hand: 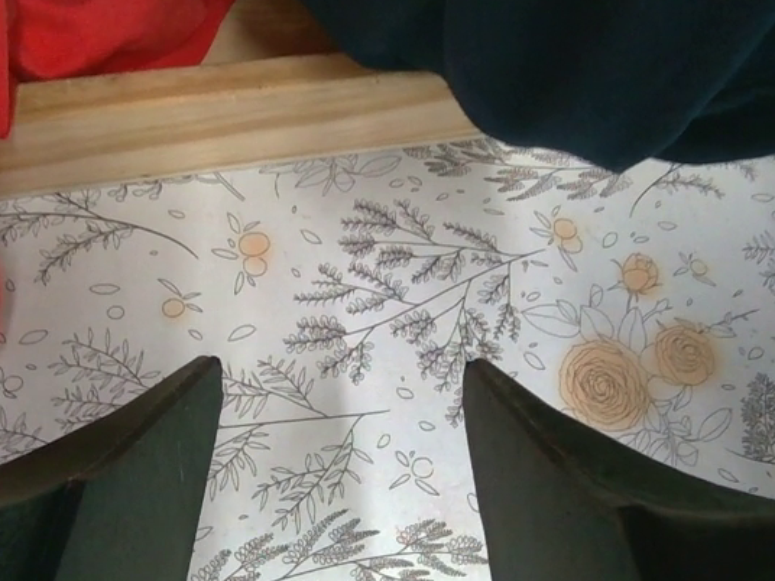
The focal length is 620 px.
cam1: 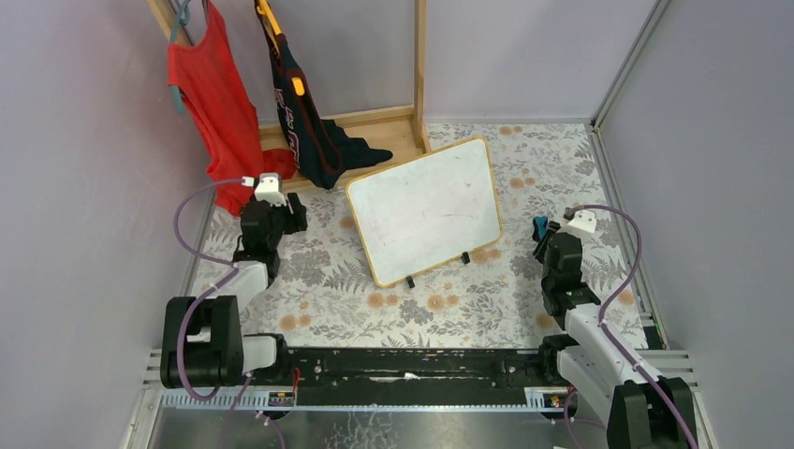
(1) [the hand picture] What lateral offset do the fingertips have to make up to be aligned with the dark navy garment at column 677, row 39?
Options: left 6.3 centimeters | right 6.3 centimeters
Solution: right 6.3 centimeters
